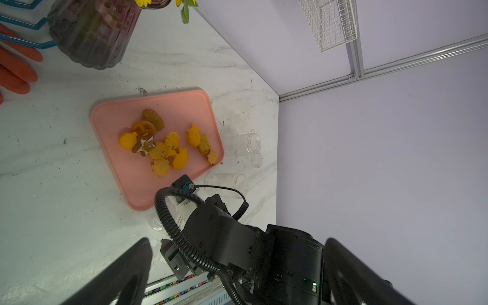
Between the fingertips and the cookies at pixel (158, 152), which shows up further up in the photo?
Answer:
the cookies at pixel (158, 152)
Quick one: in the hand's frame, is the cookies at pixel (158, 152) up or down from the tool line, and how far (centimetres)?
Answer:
9.4 centimeters down
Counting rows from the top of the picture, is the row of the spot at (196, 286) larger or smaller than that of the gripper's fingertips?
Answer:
larger
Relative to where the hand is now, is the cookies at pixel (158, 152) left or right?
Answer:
left
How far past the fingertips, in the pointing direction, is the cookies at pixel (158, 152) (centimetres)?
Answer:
approximately 29.0 centimeters
